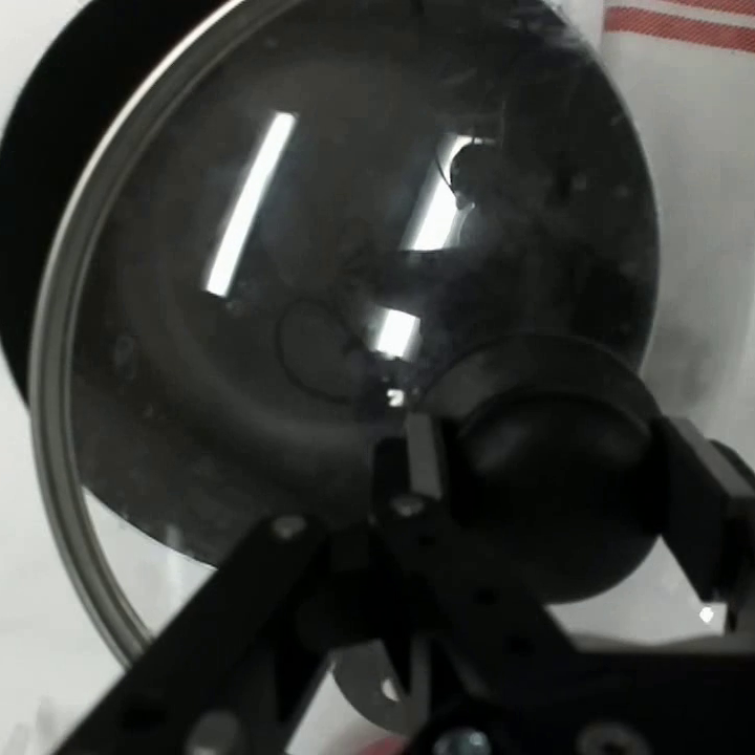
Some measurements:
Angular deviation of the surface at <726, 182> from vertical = 88°
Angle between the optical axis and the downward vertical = 16°
